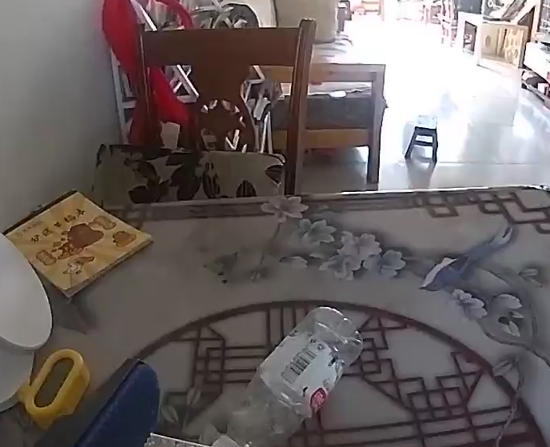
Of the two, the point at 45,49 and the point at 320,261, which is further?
the point at 45,49

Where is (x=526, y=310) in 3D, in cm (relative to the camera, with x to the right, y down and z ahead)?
(28.4, 10.1, 50.3)

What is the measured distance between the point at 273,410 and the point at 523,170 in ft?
7.969

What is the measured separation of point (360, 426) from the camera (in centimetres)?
40.4

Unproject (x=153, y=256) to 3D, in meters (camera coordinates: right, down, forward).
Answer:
(-0.162, 0.043, 0.640)

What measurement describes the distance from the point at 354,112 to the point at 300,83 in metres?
1.267

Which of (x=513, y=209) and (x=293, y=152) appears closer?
(x=513, y=209)

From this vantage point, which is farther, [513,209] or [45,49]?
[45,49]

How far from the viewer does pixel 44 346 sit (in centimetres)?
50.7

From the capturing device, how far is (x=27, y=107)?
0.762 m

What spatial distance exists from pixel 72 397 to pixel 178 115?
823 millimetres

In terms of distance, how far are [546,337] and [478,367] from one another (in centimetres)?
9.6

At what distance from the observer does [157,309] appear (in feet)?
1.816

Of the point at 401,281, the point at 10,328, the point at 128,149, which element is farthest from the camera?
the point at 128,149

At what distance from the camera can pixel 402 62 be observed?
414.9cm

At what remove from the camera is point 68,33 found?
89.4cm

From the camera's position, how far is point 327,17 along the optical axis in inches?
130.60

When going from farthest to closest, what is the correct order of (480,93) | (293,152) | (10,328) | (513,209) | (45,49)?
1. (480,93)
2. (293,152)
3. (45,49)
4. (513,209)
5. (10,328)

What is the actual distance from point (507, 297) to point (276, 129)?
1771 millimetres

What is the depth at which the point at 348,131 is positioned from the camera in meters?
2.247

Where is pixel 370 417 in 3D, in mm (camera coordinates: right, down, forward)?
(82, 174, 413)

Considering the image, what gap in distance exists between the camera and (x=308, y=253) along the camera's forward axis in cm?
62.5

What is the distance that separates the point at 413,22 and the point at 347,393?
526.2cm
